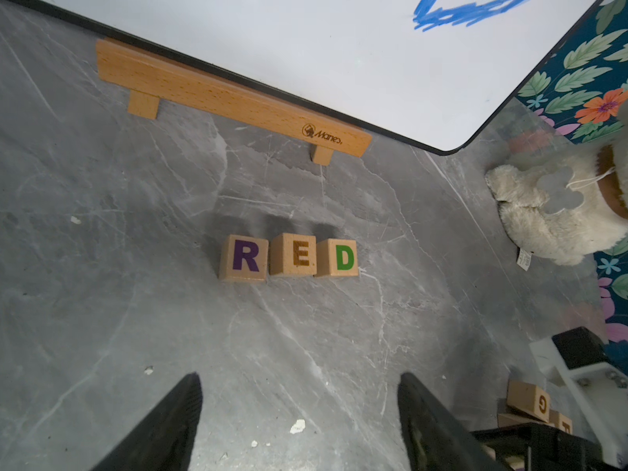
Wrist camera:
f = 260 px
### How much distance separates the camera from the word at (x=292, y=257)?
about 0.202 m

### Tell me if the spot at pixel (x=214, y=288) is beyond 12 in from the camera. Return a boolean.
false

